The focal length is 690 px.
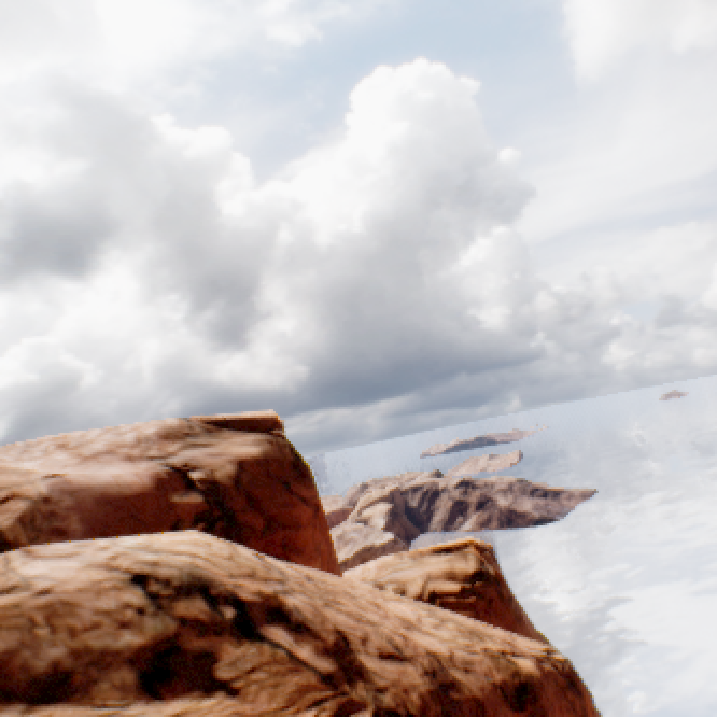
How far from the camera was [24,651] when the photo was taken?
8.76 metres

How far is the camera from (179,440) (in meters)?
20.2

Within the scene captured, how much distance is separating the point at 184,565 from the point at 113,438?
30.9 feet

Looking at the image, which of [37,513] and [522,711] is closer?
[522,711]

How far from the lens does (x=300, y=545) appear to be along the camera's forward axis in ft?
62.8

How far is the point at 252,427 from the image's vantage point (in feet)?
72.9

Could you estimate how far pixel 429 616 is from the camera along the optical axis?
14.9m

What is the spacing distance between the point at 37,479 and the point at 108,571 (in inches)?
218

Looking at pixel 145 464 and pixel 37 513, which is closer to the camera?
pixel 37 513

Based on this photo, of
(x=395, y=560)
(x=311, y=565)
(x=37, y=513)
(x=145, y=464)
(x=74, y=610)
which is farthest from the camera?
(x=395, y=560)

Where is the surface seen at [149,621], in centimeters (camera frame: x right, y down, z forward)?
(-260, 334, 973)

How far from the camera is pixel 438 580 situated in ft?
115

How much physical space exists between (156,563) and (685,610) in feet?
253

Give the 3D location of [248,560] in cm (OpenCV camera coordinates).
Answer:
(-187, 361, 1336)

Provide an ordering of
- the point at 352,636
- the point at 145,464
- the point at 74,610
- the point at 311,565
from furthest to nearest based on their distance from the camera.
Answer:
the point at 311,565
the point at 145,464
the point at 352,636
the point at 74,610

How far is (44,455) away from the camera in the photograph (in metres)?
18.4

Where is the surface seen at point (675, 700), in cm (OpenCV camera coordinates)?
(2583, 2732, 5631)

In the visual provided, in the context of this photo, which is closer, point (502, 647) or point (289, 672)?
point (289, 672)

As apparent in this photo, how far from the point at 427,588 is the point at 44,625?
2731 cm

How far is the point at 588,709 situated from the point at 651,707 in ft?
163

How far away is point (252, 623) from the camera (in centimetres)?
1053

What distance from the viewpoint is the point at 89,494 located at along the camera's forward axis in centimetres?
1540

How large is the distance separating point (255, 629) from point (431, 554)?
29010 millimetres
